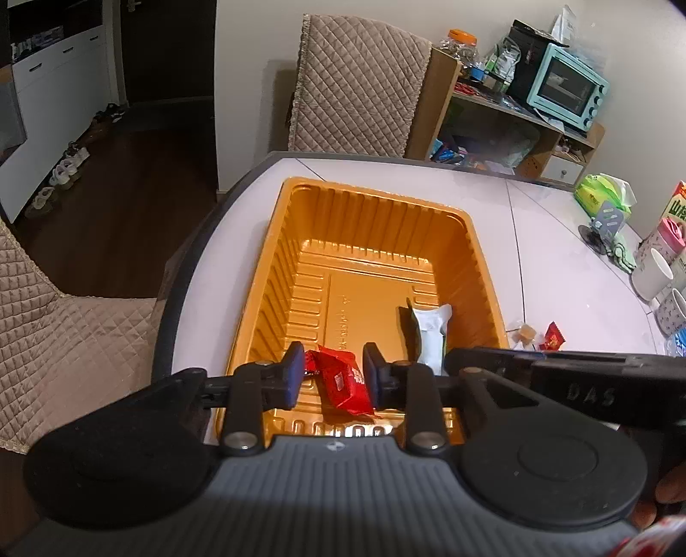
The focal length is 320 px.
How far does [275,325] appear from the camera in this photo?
10.19 inches

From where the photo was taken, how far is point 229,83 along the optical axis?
1.07 meters

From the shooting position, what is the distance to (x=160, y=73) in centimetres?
203.3

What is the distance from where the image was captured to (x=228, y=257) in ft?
1.12

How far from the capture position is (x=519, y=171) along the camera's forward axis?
1230 millimetres

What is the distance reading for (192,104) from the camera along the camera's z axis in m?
2.23

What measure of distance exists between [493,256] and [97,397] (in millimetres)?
752

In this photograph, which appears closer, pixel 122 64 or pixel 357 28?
pixel 357 28

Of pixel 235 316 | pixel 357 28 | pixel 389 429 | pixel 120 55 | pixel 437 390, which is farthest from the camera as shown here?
pixel 120 55

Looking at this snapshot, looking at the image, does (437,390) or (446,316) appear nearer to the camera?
(437,390)

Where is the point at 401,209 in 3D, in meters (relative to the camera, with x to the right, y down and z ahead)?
(0.075, -0.069, 0.347)

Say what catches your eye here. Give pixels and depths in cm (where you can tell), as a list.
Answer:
- red snack packet (343, 381): 23.5 cm
- orange plastic tray (386, 223): 35.7 cm
- white-and-green packet (431, 338): 28.3 cm
- green tissue pack (600, 195)

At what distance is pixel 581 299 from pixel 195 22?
2.82m

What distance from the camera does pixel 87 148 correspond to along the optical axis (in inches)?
66.88

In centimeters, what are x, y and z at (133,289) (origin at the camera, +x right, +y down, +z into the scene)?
(-81.6, 7.6, 111.7)

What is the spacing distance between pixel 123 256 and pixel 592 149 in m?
2.24

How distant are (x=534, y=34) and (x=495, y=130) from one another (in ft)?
1.89

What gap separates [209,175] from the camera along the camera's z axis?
5.377 ft
